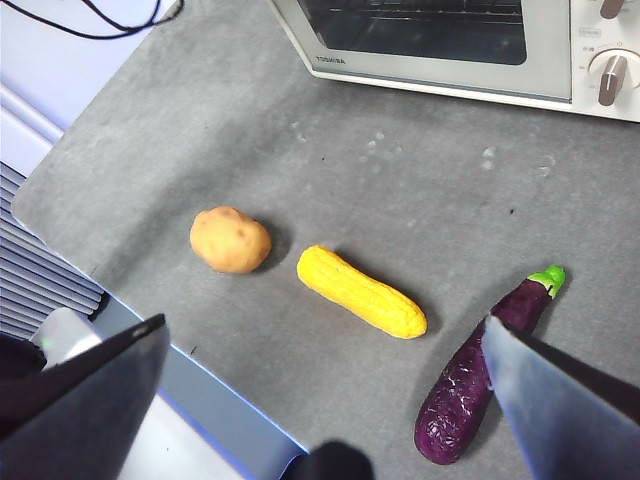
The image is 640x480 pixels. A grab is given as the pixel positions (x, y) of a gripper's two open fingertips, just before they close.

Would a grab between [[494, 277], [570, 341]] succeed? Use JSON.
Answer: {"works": true}

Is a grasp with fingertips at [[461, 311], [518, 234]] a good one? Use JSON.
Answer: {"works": false, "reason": "misses"}

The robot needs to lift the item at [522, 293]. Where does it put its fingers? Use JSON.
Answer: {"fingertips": [[509, 281], [564, 319]]}

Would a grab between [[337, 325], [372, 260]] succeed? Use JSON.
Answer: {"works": true}

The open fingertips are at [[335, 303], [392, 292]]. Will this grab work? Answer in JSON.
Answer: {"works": false, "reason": "too_narrow"}

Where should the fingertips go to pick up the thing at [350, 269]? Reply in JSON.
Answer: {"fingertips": [[344, 323], [380, 274]]}

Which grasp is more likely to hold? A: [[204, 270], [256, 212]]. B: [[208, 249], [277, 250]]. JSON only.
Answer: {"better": "A", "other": "finger_hits_object"}

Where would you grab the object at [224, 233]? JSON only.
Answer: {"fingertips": [[206, 276], [257, 211]]}

